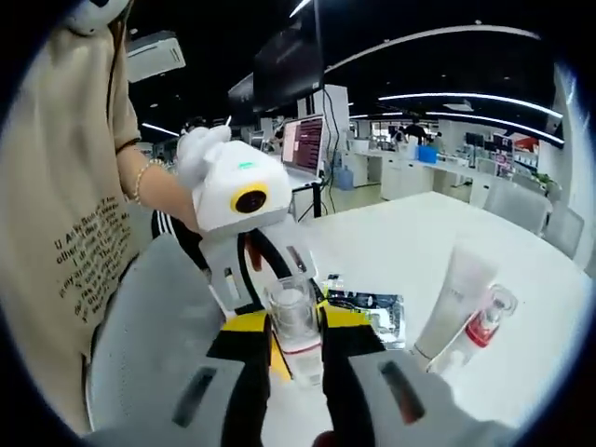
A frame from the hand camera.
line length the packet located at <368, 312> to the spot at pixel <398, 102> = 5.748 m
depth to the tube located at <456, 298> = 0.137 m
camera proximity the packet located at <368, 312> vs the spot at pixel <290, 176> = The packet located at <368, 312>
distance between the spot at pixel <143, 277> and the tube located at <456, 298> = 0.383 m
the spot at pixel <237, 108> depth from viewpoint = 1.459 m
